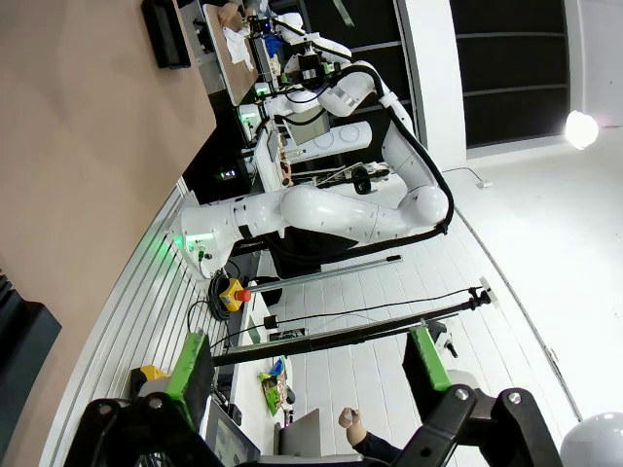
Point (335, 139) is how far from the camera? Give it in metres.
Answer:
3.51
In three-dimensional space, how far apart are the tray at (165, 34) and point (335, 139)? Give it in metres.
Answer:
2.99
Let me check the distance from point (340, 296) to point (197, 117). Give it in metres.
Answer:
2.68
which is deeper the tray at (165, 34) or point (480, 20)
Answer:
point (480, 20)
